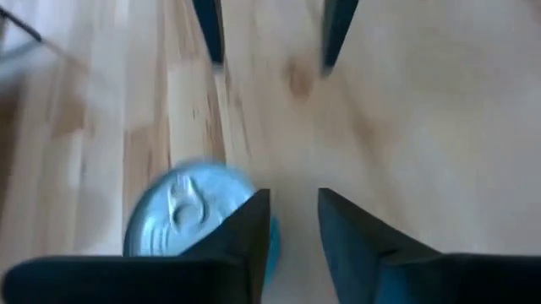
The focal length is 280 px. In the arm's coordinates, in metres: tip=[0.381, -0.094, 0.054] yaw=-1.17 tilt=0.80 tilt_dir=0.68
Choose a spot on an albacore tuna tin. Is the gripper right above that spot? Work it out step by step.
Albacore tuna tin: at (194, 197)
Going straight down, the gripper lands at: (317, 226)
Offset right in the picture ≈ -0.064 m
Offset up in the picture ≈ 0.013 m
Picture right, in the arm's axes = (cos(yaw), sin(yaw)) = (cos(-1.17), sin(-1.17)) = (0.390, -0.921)
Picture up, in the arm's axes = (-sin(yaw), cos(yaw)) = (0.921, 0.390)
Move = offset right × picture right + offset up × picture up = -0.064 × (0.390, -0.921) + 0.013 × (0.921, 0.390) = (-0.013, 0.064) m
Goal = tip + move = (0.381, -0.094) + (-0.013, 0.064) = (0.368, -0.030) m
Distance to move = √((-0.013)² + 0.064²) = 0.065 m
Lined up (within 0.02 m)? 0.065 ≥ 0.02, so no
